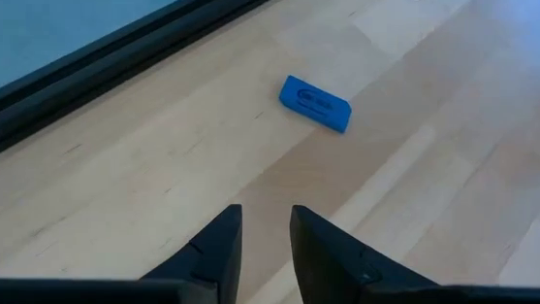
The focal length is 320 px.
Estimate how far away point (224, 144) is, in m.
0.191
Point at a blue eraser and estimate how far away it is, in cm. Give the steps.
Pixel: (316, 104)
Edge pixels: (283, 88), (348, 119)
Size in pixels = √((348 - 283)² + (119 - 88)²) = 72 px
True size ≈ 4.7 cm
Depth = focal length × true size / size in pixels = 320 × 4.7 / 72 = 20.9 cm
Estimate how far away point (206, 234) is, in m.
0.081
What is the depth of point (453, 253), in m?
0.189
